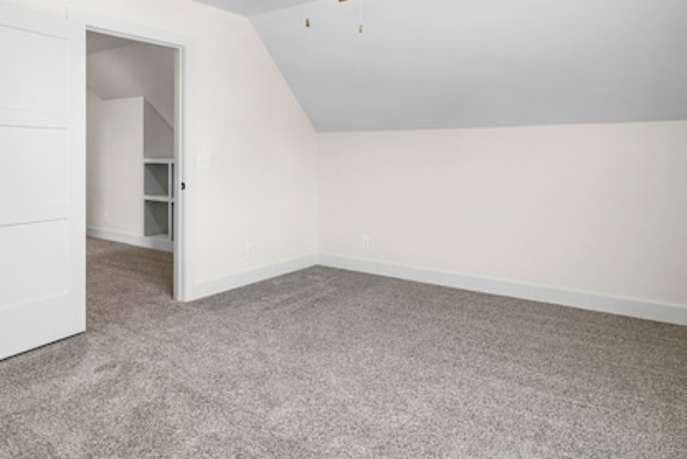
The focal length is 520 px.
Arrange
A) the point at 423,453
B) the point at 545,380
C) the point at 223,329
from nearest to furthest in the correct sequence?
the point at 423,453, the point at 545,380, the point at 223,329

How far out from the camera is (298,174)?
17.7 feet

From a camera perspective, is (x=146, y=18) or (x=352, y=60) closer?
(x=146, y=18)

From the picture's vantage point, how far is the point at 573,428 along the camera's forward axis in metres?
2.42

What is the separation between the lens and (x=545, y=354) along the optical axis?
3290mm

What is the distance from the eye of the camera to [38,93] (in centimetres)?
311

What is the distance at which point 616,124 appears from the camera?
154 inches

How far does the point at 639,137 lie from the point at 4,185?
4272mm

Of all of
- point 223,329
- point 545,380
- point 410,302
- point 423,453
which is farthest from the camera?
point 410,302

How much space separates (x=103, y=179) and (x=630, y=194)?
6.49m

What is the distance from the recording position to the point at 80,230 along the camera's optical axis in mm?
3436

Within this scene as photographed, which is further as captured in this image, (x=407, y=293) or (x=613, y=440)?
(x=407, y=293)

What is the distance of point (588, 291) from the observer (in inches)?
166

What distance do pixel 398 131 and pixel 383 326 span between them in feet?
6.81

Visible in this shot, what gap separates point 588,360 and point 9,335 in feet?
11.2

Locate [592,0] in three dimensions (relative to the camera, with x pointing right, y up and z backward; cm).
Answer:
(155, 143, -314)

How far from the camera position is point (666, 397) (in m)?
2.71

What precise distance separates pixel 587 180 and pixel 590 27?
1269 mm

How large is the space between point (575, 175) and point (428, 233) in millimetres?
1407

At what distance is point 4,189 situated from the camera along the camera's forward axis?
3011 mm

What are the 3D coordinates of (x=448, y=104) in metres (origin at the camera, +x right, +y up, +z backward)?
(0.91, 1.09, -4.47)

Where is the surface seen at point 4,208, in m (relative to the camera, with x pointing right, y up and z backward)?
(-1.98, 0.13, -3.02)

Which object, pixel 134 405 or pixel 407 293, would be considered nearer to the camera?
pixel 134 405
